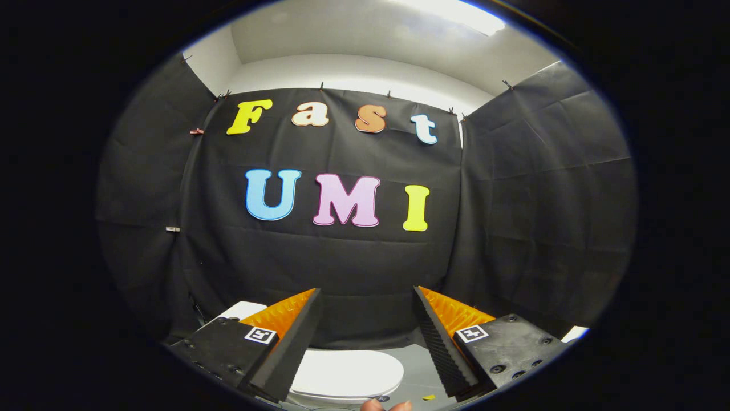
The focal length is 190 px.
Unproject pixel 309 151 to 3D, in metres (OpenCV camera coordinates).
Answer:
(-0.342, -0.406, 0.984)

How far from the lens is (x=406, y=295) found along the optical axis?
1.056 metres

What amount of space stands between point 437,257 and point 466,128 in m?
1.104

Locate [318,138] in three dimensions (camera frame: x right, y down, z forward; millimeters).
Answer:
(-303, -509, 1001)

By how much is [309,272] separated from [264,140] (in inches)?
36.39

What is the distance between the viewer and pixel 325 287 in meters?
0.928

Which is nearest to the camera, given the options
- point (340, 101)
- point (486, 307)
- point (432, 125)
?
point (486, 307)

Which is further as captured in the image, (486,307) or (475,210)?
(475,210)

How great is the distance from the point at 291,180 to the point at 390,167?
1.906 feet

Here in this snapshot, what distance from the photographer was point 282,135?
3.115 feet

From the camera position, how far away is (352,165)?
40.78 inches

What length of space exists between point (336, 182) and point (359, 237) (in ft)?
1.204

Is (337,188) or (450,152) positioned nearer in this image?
(337,188)

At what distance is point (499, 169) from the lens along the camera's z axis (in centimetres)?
86.3

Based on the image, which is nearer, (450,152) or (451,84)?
(450,152)

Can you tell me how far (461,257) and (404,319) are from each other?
0.617 m

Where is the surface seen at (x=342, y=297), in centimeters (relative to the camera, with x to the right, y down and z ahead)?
(-15.2, 54.6, 94.9)

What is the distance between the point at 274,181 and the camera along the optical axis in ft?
3.018

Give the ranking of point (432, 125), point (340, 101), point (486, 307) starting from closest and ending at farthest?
point (486, 307)
point (340, 101)
point (432, 125)

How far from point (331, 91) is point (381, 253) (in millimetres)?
1286

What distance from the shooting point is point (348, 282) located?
962mm

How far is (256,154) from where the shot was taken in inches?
35.58

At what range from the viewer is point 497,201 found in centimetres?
87.5
